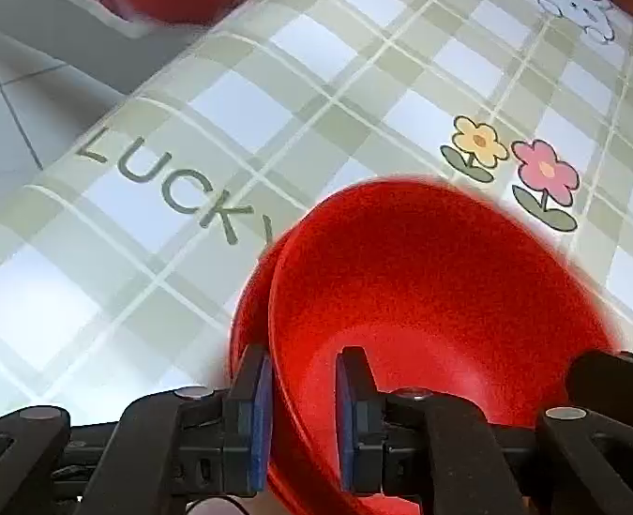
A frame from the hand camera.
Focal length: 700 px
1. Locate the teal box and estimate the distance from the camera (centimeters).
This image doesn't seem to have a teal box in it.
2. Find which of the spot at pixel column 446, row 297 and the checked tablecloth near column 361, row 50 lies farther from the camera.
The checked tablecloth near column 361, row 50
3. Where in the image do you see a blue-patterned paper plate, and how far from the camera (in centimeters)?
This photo doesn't show any blue-patterned paper plate.
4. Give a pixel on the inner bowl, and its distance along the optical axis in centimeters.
column 436, row 294, 21cm
